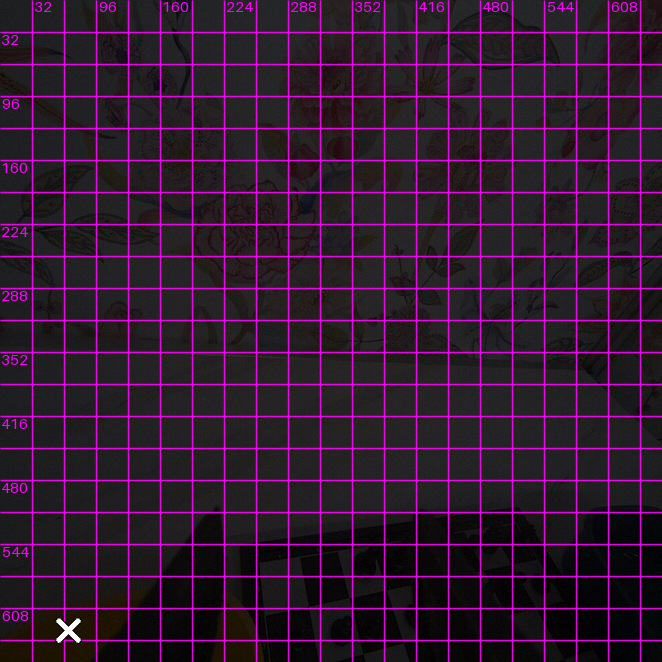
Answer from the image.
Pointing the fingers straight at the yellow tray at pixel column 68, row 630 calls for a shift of 15.1 centimeters to the left and 17.3 centimeters down.
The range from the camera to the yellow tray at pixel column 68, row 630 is 22.7 centimeters.
